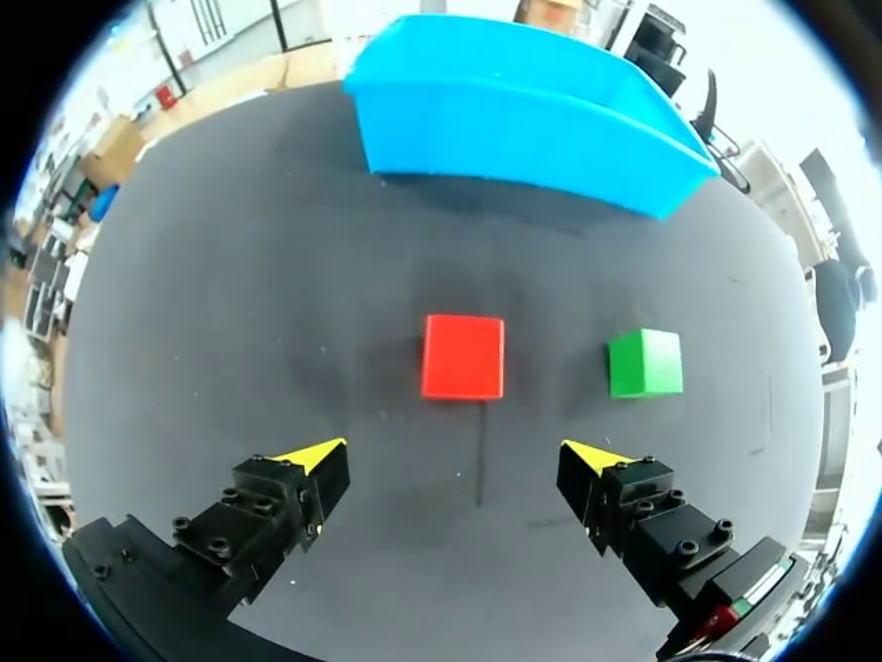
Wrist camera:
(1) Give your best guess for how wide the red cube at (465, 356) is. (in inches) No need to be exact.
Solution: I'd put it at 1 inch.
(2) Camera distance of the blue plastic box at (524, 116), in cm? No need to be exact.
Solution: Estimated at 11 centimeters.
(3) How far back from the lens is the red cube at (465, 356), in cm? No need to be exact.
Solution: Roughly 11 centimeters.
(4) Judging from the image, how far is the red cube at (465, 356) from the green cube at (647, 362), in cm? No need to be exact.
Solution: Just about 8 centimeters.
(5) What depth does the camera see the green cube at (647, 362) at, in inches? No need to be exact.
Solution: I'd estimate 4 inches.
